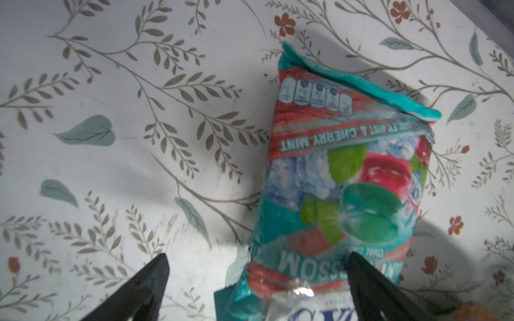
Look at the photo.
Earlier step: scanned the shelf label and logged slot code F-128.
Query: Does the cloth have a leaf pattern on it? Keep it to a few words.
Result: Yes, leafy sprigs all over
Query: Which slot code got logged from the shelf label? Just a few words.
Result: Slot code F-128
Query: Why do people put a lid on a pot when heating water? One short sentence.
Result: The lid traps heat so the water boils sooner.
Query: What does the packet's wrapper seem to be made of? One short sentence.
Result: It looks like thin, shiny plastic film.
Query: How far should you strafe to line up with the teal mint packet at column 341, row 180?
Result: Right: 43 millimetres.
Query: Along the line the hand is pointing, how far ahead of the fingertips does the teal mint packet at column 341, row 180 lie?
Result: Roughly 14 millimetres.
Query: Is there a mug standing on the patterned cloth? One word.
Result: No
